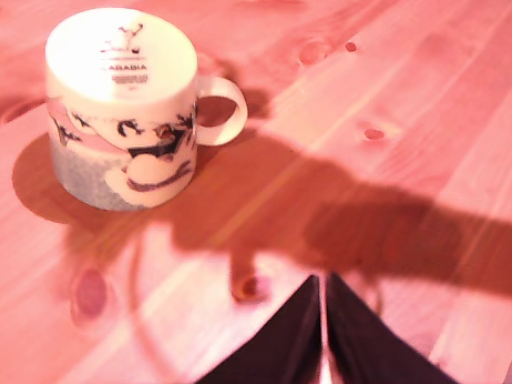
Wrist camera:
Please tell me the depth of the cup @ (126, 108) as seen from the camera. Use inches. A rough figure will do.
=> Estimated at 9 in.
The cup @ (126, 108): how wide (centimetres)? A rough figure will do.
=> Around 11 cm, I'd say.
